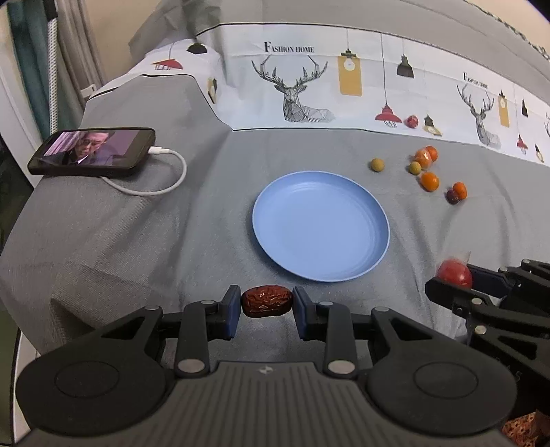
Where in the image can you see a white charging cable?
(184,171)

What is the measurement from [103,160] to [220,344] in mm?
238

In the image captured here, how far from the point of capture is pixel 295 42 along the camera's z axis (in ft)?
1.694

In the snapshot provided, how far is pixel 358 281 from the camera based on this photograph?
31.8cm

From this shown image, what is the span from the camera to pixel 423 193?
0.422m

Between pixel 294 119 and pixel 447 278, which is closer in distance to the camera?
pixel 447 278

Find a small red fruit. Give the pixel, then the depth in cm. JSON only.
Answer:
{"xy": [411, 121], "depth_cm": 54.7}

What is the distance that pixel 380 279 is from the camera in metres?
0.318

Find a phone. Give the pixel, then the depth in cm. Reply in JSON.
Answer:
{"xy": [93, 151], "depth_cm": 22.3}

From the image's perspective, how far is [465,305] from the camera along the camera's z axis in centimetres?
11.9

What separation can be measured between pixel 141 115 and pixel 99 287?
9.62 inches

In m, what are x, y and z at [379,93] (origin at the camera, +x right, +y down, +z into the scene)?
(0.293, -0.357, 0.558)

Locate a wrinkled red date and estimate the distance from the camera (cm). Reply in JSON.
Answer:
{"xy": [267, 300], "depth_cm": 13.5}

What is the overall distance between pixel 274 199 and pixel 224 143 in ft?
0.618

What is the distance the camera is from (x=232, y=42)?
504 millimetres

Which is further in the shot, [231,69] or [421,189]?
[231,69]

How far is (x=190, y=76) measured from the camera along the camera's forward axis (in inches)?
15.80

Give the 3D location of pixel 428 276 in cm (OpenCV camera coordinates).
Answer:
(22.8, 6.8, 30.8)

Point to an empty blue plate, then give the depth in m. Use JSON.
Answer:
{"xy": [361, 265], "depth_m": 0.328}

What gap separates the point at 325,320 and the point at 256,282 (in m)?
0.216

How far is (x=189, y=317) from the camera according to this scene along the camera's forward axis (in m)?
0.087

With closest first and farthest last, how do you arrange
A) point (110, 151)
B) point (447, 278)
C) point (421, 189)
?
point (447, 278), point (110, 151), point (421, 189)
